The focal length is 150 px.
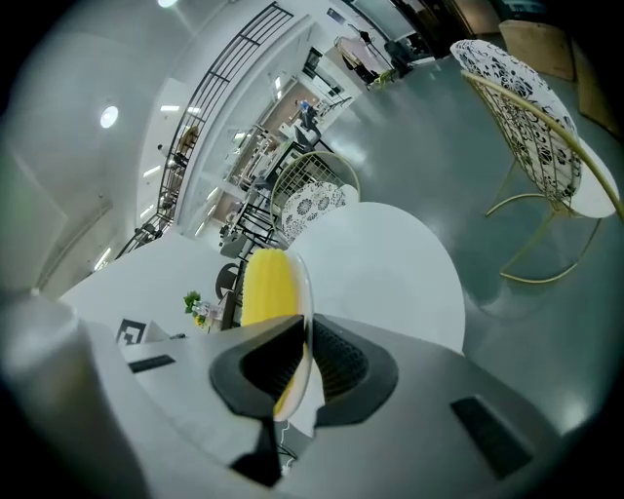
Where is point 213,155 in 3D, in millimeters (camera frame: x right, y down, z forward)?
(-2871, -2592, 3409)

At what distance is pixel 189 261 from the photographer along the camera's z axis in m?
2.574

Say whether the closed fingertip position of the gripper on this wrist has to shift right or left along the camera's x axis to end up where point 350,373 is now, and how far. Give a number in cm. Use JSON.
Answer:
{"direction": "right", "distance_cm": 2.8}

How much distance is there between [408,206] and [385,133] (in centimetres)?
125.5

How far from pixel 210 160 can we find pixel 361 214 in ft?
16.424

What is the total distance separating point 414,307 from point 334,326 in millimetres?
141

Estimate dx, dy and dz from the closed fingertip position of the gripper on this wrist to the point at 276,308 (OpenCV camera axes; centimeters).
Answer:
(-2.4, 0.2, 1.2)

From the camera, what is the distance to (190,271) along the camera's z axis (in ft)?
8.009

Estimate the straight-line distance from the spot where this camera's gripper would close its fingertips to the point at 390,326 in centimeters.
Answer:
14.2

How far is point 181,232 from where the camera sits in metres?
4.160

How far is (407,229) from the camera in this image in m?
0.210

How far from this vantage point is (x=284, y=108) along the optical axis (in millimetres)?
3748

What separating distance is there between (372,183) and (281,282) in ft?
4.733

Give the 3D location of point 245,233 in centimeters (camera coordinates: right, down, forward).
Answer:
(-101.4, -16.8, 212.2)

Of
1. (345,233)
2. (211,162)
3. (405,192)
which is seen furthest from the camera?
(211,162)

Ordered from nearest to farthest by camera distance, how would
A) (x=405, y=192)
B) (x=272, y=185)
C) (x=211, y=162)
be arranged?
(x=405, y=192) → (x=272, y=185) → (x=211, y=162)

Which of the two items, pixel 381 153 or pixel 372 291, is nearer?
pixel 372 291

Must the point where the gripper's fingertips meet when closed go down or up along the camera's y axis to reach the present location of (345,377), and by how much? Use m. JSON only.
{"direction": "down", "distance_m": 0.024}

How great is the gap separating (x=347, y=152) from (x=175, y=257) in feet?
12.323

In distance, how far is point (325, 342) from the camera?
86 mm

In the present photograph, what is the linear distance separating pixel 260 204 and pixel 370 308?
3.317m

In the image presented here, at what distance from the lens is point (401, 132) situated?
1236 millimetres

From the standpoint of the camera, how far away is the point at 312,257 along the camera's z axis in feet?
1.239

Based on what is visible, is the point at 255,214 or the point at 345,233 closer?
the point at 345,233

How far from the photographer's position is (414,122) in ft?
3.660

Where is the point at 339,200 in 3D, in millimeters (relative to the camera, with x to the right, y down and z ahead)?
(138, -218, 701)

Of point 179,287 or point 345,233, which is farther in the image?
point 179,287
